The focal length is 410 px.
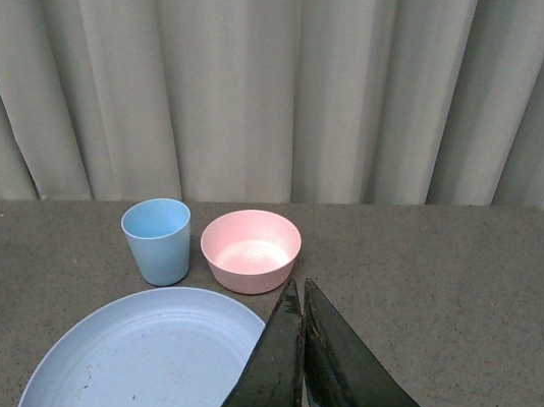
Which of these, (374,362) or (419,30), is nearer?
(374,362)

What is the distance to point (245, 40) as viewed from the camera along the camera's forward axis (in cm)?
49.1

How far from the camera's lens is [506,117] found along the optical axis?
56.9cm

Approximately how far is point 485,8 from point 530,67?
9.5cm

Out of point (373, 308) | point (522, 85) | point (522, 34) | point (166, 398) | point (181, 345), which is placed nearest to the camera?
point (166, 398)

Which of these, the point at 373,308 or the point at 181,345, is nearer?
the point at 181,345

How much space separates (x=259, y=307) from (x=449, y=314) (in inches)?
8.31

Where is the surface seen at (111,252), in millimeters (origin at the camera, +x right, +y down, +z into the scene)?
(-214, 66, 532)

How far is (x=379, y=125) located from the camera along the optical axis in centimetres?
61.9

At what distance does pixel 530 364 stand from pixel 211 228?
368 millimetres

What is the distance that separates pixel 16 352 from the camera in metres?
0.403

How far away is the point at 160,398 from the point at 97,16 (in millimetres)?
420

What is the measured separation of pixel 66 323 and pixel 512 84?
24.58 inches

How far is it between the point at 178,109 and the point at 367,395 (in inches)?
21.50

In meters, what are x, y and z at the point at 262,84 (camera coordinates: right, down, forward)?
(-0.013, -0.156, 0.529)

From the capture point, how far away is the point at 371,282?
19.54 inches

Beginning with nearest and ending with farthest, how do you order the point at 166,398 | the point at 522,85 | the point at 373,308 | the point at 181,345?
the point at 166,398 < the point at 181,345 < the point at 373,308 < the point at 522,85

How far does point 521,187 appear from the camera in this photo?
658 millimetres

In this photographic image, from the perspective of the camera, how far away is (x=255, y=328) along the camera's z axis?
40.2 centimetres

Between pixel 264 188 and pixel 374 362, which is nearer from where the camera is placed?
pixel 374 362

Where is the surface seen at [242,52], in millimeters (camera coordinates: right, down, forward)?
(-36, -188, 500)

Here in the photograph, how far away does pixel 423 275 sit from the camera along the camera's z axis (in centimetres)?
50.9

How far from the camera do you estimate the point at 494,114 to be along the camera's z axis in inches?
22.50
